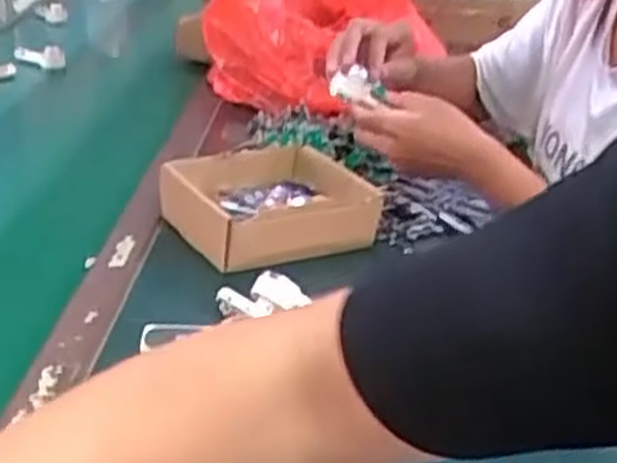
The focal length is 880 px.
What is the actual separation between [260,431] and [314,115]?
760 mm

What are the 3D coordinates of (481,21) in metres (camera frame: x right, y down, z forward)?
(0.249, -0.308, 1.402)

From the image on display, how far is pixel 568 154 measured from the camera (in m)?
1.017

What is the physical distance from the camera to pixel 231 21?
127.1cm

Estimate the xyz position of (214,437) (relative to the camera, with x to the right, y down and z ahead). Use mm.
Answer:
(-40, 89, 371)

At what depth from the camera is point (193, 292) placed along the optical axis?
28.57 inches

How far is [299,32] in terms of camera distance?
1.152m

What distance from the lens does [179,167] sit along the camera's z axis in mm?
829

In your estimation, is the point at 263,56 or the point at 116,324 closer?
the point at 116,324

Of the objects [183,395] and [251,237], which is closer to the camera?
[183,395]

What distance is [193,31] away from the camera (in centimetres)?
136.0

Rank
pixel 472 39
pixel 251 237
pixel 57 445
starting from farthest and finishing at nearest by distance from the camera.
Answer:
pixel 472 39 → pixel 251 237 → pixel 57 445

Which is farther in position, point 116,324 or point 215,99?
point 215,99

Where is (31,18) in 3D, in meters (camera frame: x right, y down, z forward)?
(-0.468, -0.360, 1.475)

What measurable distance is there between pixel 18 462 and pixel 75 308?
34.0 cm

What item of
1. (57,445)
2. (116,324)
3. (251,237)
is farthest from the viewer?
(251,237)

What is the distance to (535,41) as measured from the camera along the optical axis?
3.619 ft

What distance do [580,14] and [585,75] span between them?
2.63 inches

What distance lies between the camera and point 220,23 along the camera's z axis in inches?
49.61

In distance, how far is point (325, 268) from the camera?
83.1cm

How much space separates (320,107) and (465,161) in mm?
284

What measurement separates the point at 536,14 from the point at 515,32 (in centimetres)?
2.9

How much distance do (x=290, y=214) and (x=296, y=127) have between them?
31.8 cm
